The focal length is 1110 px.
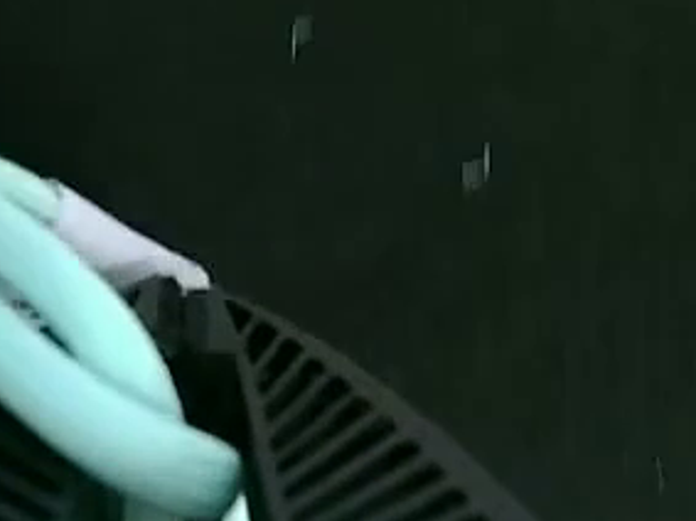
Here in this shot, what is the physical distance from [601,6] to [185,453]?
0.687 ft

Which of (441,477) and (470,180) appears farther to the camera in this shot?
(470,180)

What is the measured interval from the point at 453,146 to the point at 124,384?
0.17m

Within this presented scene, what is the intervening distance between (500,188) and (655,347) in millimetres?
51

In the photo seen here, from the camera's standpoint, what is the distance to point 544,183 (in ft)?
0.90

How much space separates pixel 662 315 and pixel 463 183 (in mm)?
55

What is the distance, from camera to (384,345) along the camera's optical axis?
26.4 cm

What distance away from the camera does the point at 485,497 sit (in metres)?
0.10

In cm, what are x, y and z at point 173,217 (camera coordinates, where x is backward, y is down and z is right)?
(-26.6, -1.0, -4.2)

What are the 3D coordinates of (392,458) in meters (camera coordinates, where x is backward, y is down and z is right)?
(-0.106, 0.018, 0.004)

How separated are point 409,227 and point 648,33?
80 mm

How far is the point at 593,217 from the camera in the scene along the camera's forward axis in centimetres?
27.3

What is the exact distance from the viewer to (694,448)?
0.26m

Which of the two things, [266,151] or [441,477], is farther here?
[266,151]

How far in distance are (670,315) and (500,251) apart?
0.04 metres

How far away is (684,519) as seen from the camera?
26.1cm

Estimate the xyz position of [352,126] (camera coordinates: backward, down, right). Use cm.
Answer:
(-27.4, -3.3, 0.1)

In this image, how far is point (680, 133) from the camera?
0.28 m

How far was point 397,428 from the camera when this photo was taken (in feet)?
0.36

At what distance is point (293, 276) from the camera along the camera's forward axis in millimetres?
265

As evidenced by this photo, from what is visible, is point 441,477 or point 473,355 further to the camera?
point 473,355
